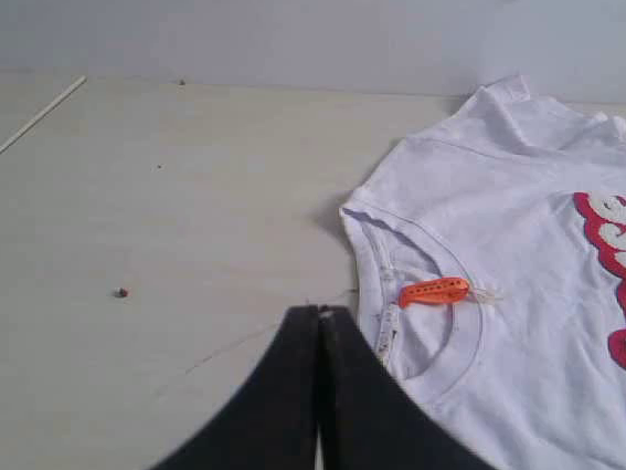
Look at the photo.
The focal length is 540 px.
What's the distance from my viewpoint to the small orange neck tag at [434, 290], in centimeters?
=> 37.2
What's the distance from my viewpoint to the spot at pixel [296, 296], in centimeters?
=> 38.1
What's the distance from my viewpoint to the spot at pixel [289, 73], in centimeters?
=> 66.3
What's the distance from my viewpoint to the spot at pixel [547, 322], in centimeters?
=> 36.2
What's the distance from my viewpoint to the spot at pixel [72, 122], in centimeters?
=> 59.3
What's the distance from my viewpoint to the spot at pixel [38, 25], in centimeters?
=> 65.3
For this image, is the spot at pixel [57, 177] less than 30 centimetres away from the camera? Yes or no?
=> No
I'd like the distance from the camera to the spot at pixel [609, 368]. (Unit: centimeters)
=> 33.2
